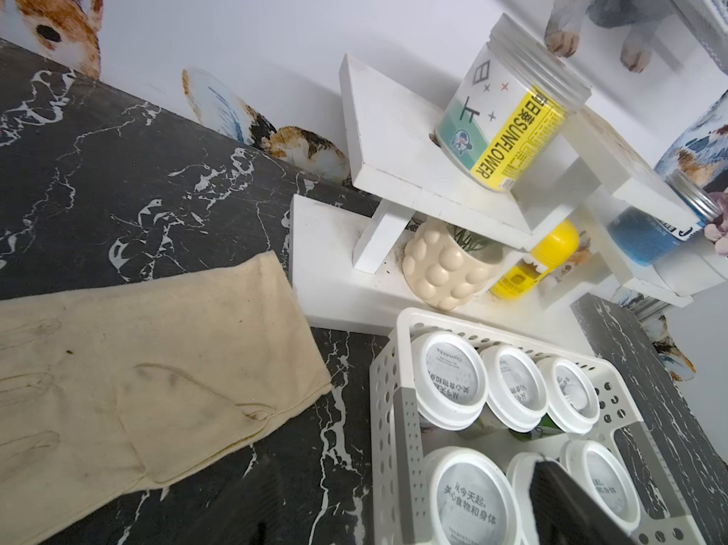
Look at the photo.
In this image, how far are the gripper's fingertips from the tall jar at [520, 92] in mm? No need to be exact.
about 229 millimetres
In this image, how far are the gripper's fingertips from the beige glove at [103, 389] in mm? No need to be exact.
about 200 millimetres
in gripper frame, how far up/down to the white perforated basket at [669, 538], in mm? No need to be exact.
263 millimetres down
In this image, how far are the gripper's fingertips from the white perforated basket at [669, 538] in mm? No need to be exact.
about 387 millimetres
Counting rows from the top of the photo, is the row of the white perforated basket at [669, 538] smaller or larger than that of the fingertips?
larger
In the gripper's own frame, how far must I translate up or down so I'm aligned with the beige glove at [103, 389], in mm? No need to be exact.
45 millimetres down
